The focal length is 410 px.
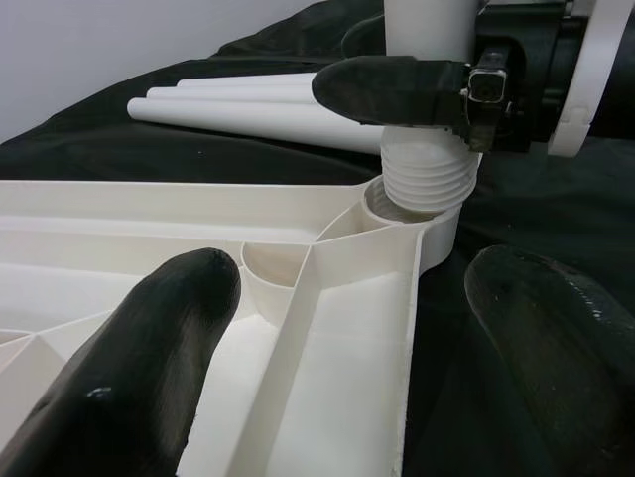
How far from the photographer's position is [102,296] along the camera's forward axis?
9.62 inches

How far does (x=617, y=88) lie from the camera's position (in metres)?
0.125

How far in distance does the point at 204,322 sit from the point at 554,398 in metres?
0.064

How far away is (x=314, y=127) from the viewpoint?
0.348 metres

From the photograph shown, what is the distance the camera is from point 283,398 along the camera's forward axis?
7.06 inches

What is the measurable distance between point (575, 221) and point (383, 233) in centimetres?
13.9

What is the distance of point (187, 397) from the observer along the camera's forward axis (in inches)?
2.82

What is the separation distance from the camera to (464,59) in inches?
5.82

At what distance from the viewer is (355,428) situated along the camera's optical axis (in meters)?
0.165

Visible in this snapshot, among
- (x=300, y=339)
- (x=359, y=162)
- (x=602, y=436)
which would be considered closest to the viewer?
(x=602, y=436)

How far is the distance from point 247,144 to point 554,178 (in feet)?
0.828

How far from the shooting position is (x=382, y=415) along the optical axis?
0.165 meters

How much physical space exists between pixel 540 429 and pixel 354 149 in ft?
0.941

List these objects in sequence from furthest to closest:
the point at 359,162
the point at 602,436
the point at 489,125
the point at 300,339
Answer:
the point at 359,162 → the point at 300,339 → the point at 489,125 → the point at 602,436

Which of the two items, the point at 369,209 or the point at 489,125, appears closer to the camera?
the point at 489,125

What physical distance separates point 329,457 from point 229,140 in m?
0.299

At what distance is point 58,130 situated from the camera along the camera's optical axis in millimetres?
468

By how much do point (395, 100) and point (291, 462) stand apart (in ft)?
0.475

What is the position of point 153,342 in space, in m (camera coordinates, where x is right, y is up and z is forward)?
(-0.026, -0.017, 0.063)

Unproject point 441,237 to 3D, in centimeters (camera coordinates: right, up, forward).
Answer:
(6.5, -0.1, 21.8)

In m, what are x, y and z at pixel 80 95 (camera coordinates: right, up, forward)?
(-0.306, 0.178, 0.521)

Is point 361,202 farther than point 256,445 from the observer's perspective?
Yes

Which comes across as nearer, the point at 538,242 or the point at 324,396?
the point at 324,396
